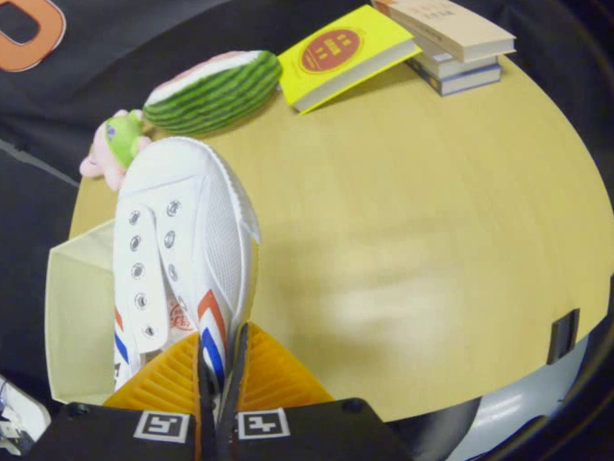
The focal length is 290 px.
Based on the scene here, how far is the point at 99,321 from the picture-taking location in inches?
13.85

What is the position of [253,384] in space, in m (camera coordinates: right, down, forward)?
(-0.014, 0.063, 0.090)

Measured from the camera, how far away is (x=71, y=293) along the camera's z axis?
0.317 meters

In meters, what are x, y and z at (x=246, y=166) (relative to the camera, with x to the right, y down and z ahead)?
(-0.102, -0.127, 0.486)

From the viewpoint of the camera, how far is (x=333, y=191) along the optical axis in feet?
1.394

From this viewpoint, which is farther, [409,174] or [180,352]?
[409,174]

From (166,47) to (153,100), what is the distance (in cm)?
26.1

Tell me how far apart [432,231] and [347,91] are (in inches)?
13.22

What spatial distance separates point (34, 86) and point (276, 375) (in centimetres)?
93.8

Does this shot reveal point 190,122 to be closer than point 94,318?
No

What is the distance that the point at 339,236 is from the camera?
1.302ft

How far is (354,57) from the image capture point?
40.3cm

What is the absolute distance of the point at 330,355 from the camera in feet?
1.095

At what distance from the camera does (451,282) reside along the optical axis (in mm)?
332

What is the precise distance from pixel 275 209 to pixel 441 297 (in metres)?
0.281

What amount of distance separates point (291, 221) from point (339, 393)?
0.281 m

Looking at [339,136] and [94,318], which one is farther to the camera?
[339,136]

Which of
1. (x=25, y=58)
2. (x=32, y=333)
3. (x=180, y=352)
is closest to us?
(x=180, y=352)

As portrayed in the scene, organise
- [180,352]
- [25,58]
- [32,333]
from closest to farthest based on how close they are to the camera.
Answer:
1. [180,352]
2. [25,58]
3. [32,333]

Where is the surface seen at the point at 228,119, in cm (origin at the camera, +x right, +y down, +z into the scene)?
(-13.4, -23.6, 49.0)

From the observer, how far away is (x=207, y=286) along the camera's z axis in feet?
0.376

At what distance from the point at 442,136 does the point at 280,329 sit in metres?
0.409

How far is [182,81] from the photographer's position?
413mm
